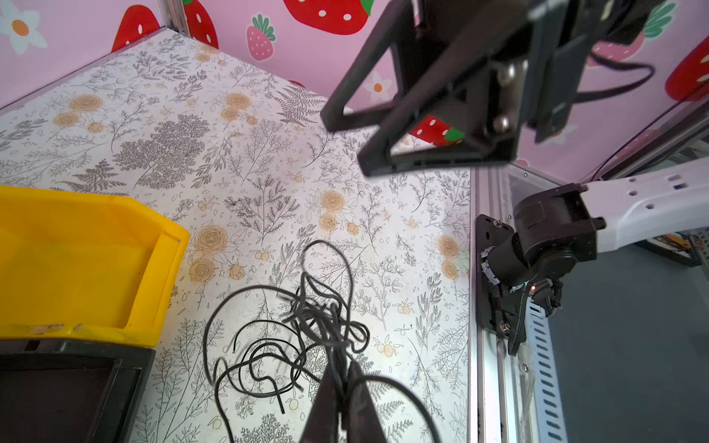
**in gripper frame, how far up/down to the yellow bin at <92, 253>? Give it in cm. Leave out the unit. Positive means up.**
-5.8

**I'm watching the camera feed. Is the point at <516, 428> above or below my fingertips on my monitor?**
below

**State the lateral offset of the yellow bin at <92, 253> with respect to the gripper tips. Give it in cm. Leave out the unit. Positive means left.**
28.4

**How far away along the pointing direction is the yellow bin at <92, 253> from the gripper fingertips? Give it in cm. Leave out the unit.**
18.5

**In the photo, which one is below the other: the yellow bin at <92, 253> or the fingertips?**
the fingertips

